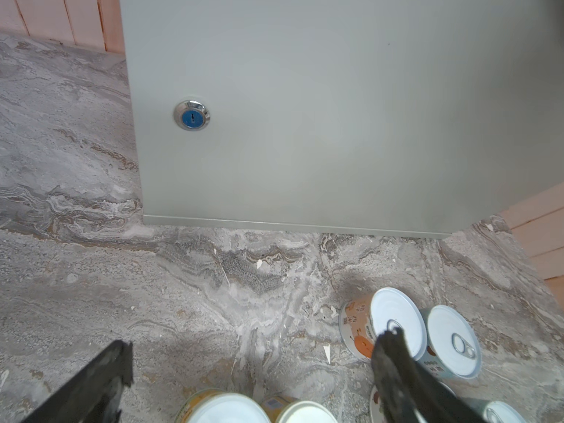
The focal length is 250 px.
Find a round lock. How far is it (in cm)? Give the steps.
Pixel: (191, 114)
Opposite edges: (173, 115), (209, 115)
Apparent size = 209 - 173 = 36 px
Actual size ~ 2.6 cm
Distance from the camera = focal length * actual size / apparent size = 250 * 2.6 / 36 = 18.1 cm
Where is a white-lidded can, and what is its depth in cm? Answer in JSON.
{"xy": [451, 359], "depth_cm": 28.4}
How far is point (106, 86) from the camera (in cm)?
40.4
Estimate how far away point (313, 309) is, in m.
0.328
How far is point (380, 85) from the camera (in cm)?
18.2
